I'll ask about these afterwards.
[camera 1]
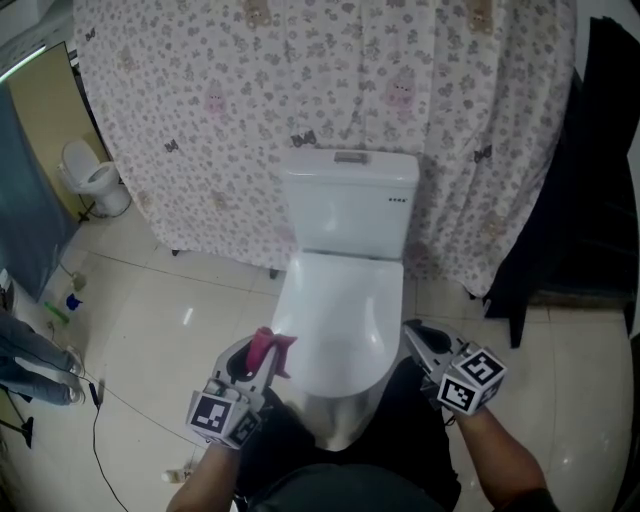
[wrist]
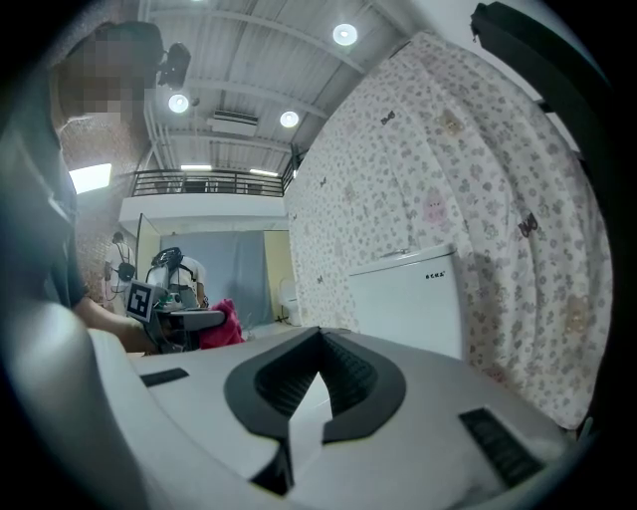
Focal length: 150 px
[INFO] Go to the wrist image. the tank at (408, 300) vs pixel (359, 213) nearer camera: the tank at (408, 300)
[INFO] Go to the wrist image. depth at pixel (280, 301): 8 ft
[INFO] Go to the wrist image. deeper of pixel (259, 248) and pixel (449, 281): pixel (259, 248)
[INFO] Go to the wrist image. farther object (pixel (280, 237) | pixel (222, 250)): pixel (280, 237)
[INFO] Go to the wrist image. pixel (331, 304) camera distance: 3 ft
